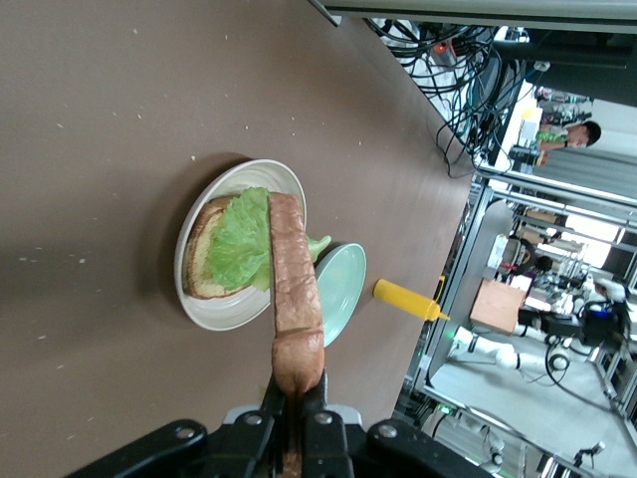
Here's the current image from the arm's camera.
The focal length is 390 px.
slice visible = 1
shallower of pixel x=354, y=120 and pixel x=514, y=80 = pixel x=354, y=120
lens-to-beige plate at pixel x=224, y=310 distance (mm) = 446
